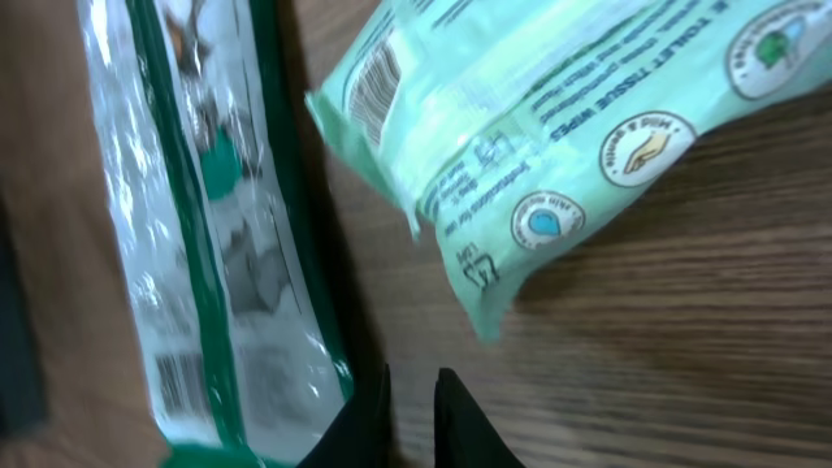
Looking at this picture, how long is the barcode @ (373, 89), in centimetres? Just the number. 1.9
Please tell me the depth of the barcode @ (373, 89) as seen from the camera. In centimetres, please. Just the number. 9.8
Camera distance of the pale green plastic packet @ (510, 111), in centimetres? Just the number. 7.9
